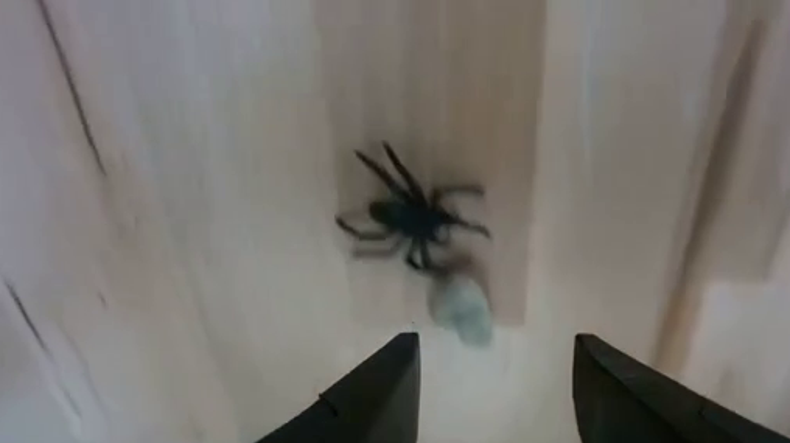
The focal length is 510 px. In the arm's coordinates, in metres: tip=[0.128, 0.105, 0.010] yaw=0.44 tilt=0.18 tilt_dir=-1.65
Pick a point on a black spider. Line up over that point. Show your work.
Black spider: pixel (409, 213)
Spot straight below the gripper: (508, 317)
Error right in the picture ≈ -0.023 m
Error up in the picture ≈ 0.027 m
Picture right, in the arm's axes = (cos(yaw), sin(yaw)) = (cos(0.44), sin(0.44)) = (0.905, 0.426)
Picture up, in the arm's axes = (-sin(yaw), cos(yaw)) = (-0.426, 0.905)
Move = error right × picture right + error up × picture up = -0.023 × (0.905, 0.426) + 0.027 × (-0.426, 0.905) = (-0.032, 0.015) m
Goal = tip + move = (0.128, 0.105) + (-0.032, 0.015) = (0.096, 0.120) m
Length of the move = √((-0.032)² + 0.015²) = 0.035 m
Lined up already (within 0.02 m)? 0.035 ≥ 0.02, so no
